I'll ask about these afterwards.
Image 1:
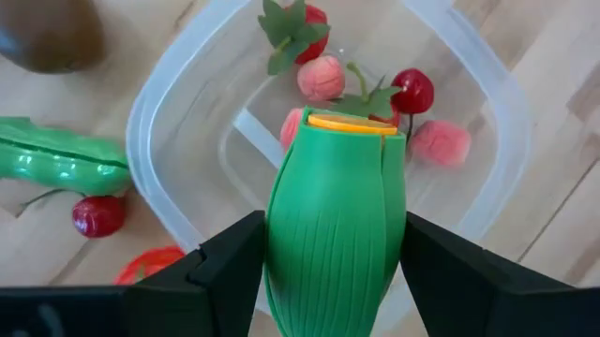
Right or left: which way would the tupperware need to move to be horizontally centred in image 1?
right
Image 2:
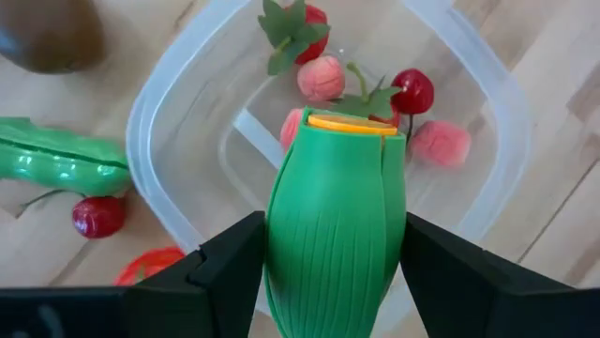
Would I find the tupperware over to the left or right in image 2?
left
